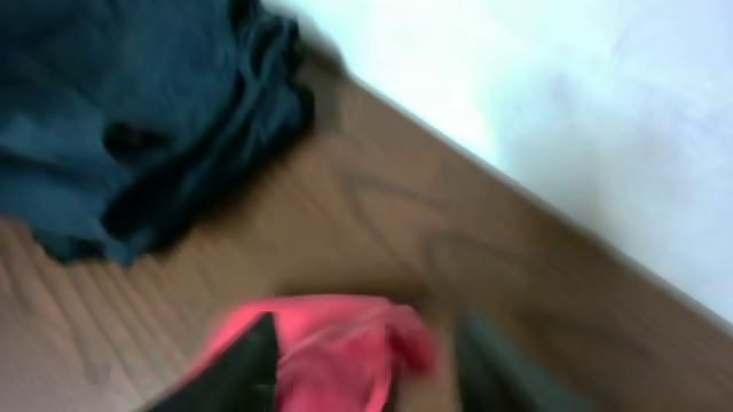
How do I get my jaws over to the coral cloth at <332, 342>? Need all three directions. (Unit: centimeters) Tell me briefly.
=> Roughly 2.2 cm left, 12.2 cm down and 12.1 cm forward.
